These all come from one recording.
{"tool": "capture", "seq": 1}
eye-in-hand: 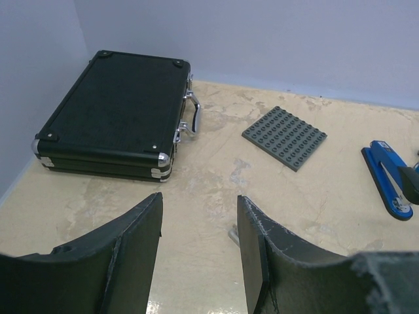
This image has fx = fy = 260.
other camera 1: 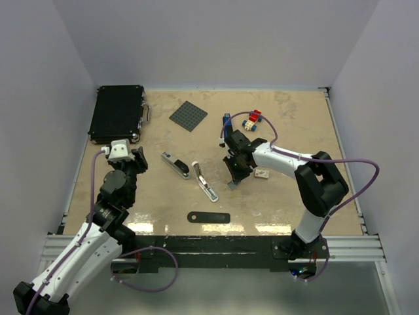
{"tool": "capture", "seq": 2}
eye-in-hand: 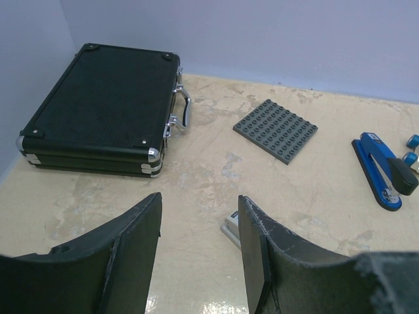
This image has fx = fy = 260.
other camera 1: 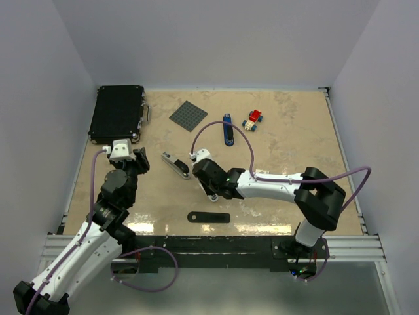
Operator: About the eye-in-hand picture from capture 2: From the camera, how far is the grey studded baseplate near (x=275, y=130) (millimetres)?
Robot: Maybe 505 mm.
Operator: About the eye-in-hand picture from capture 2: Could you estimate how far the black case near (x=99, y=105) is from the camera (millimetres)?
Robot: I'd say 419 mm.
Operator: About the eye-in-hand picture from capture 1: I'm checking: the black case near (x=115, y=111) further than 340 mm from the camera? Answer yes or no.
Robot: Yes.
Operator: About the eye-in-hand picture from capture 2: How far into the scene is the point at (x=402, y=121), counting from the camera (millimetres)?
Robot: 581 mm.
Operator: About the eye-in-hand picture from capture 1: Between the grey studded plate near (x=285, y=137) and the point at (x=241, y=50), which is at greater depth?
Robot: That would be the point at (x=241, y=50).
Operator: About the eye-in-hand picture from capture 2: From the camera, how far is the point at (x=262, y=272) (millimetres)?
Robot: Looks like 78 mm.
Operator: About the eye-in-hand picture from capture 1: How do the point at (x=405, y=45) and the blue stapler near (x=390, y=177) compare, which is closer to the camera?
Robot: The blue stapler near (x=390, y=177) is in front.
